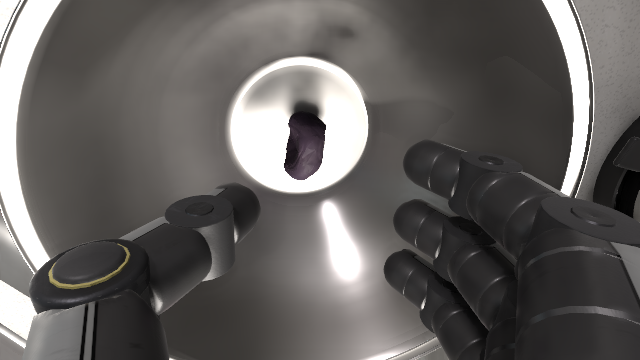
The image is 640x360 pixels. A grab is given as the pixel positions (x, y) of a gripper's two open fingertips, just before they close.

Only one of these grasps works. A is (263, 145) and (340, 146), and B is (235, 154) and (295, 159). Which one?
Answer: A

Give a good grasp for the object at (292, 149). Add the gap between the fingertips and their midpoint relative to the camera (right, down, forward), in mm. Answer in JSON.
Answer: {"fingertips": [[274, 137], [333, 144]], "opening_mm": 47, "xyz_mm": [-12, -30, 251]}

